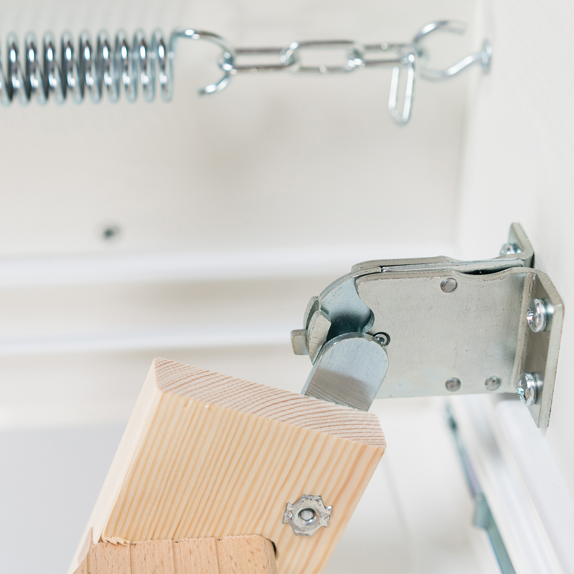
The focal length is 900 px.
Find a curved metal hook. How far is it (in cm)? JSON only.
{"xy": [459, 65], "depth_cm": 39.9}
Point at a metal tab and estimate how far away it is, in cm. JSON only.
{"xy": [348, 370], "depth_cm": 32.4}
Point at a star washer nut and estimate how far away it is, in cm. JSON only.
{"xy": [307, 515], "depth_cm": 29.9}
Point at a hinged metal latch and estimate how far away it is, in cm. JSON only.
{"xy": [436, 331], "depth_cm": 33.3}
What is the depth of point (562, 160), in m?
0.307
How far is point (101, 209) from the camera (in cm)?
45.6
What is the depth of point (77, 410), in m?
0.436
